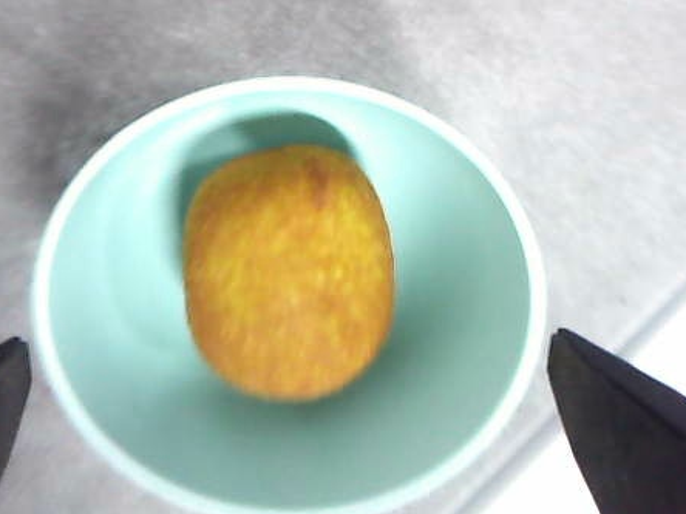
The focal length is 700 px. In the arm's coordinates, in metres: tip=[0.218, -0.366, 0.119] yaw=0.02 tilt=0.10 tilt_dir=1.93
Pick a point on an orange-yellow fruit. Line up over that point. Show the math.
Orange-yellow fruit: pixel (289, 270)
Going straight down, the gripper lands at: (304, 245)
Error right in the image: about -0.004 m
Error up in the image: about -0.006 m
Image right, in the arm's axes = (cos(yaw), sin(yaw)) = (cos(0.02), sin(0.02)) = (1.000, 0.020)
Image up, in the arm's axes = (-sin(yaw), cos(yaw)) = (-0.020, 1.000)
Move = error right * image right + error up * image up = -0.004 * (1.000, 0.020) + (-0.006) * (-0.020, 1.000) = (-0.004, -0.006) m
Goal = tip + move = (0.218, -0.366) + (-0.004, -0.006) = (0.214, -0.372) m
Distance to move = sqrt((-0.004)^2 + (-0.006)^2) = 0.007 m
Lined up to begin with (within 0.02 m)? 0.007 < 0.02, so yes
